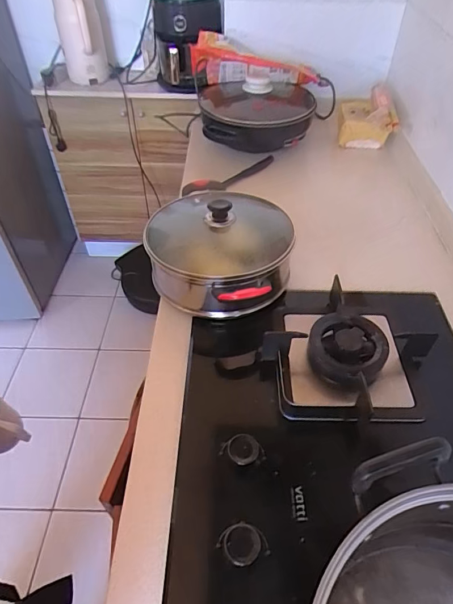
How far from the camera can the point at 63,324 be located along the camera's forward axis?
1.81 meters

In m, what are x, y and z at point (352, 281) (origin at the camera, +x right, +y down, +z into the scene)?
(0.279, -0.045, 0.900)

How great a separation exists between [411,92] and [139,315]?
4.218ft

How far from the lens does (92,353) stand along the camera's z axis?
1669 mm

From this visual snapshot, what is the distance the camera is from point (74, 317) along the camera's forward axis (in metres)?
1.85

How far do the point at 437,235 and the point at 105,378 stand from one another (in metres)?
1.28

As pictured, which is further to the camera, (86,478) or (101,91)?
(101,91)

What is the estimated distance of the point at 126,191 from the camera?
6.053 ft

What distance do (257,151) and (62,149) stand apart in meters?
1.01

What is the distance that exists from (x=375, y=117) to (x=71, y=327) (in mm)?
1430

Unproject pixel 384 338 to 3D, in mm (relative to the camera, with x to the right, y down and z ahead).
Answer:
(240, 56, 618)

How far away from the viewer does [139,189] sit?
182.0 cm

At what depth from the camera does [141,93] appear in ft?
5.38

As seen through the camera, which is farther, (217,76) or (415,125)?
(217,76)

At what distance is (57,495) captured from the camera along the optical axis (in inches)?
49.68

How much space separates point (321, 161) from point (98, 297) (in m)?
1.22

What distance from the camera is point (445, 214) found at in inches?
32.84

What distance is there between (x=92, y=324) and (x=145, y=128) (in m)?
0.85

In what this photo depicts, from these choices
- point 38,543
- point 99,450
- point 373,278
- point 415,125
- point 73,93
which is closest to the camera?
point 373,278

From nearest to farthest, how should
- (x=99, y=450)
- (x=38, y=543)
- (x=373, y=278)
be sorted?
(x=373, y=278), (x=38, y=543), (x=99, y=450)

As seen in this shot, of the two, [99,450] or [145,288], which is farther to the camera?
[145,288]

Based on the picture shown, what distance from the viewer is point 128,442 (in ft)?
2.07

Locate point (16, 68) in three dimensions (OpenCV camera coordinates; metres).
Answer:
(-0.867, -0.960, 1.673)
